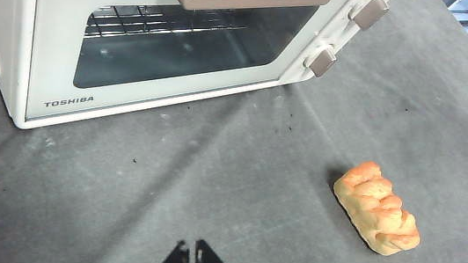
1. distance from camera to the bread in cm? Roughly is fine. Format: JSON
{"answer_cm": 43}
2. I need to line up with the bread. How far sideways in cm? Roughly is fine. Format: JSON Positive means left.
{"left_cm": -21}
